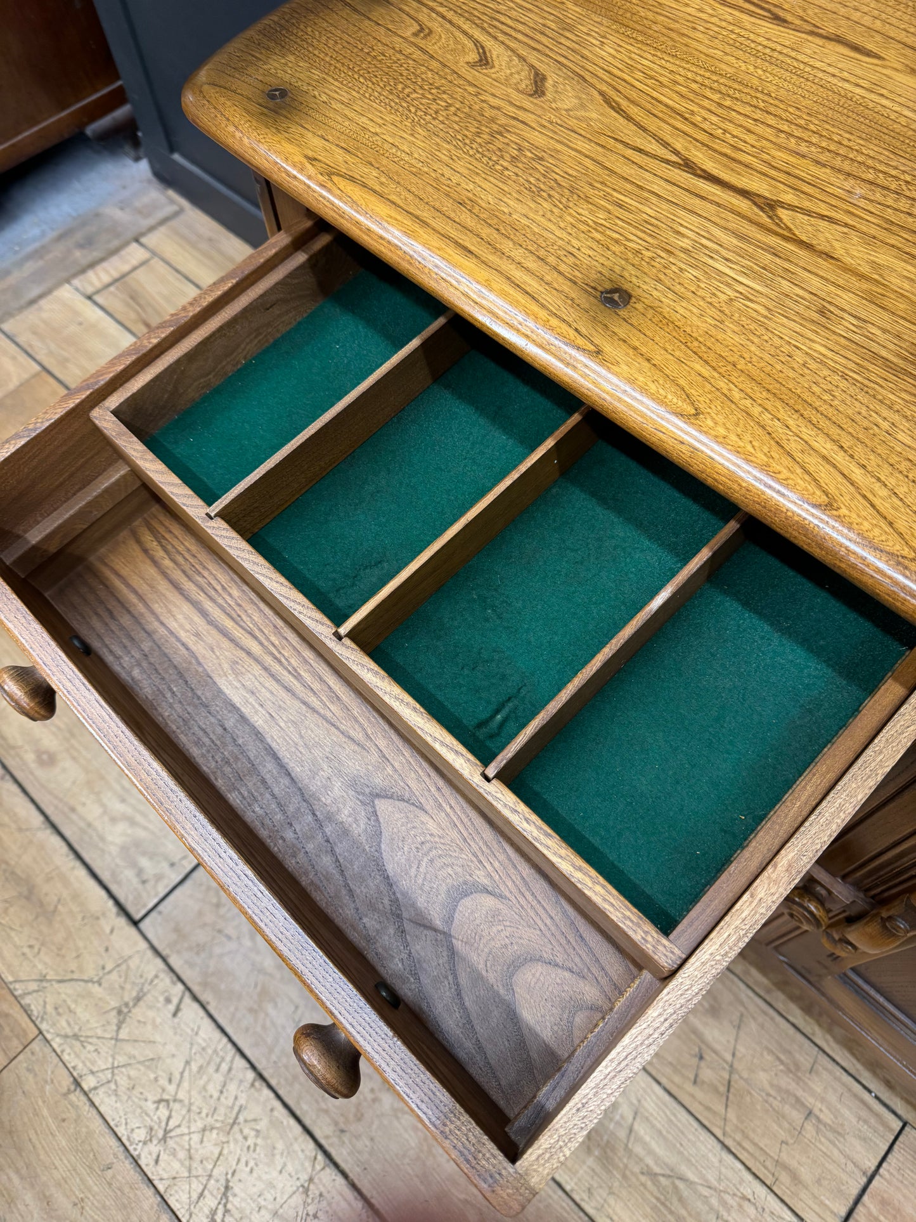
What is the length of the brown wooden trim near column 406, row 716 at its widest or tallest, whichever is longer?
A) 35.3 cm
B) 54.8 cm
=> A
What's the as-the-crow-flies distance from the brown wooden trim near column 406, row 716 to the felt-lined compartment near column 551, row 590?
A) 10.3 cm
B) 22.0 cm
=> A
